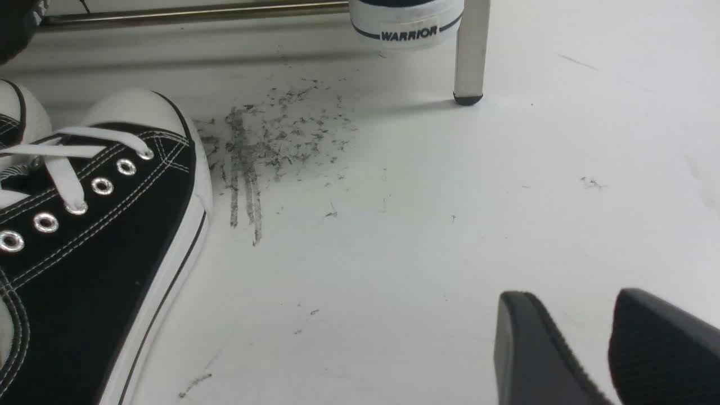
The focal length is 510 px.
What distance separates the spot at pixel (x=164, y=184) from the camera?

29.1 cm

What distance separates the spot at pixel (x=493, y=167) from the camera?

33.7 cm

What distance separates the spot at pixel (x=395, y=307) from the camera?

27.0 cm

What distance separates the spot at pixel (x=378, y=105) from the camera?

39.9 cm

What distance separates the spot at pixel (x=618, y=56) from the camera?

41.4 cm

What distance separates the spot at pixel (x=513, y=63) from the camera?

42.2 cm

